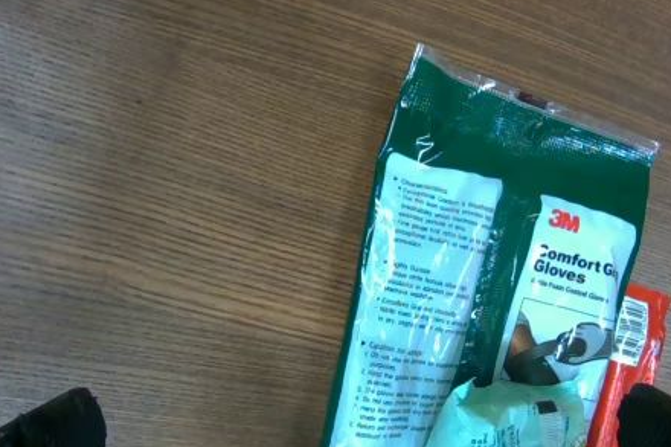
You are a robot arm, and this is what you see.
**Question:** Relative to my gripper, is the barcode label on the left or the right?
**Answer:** right

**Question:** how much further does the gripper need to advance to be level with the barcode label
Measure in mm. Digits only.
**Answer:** 128

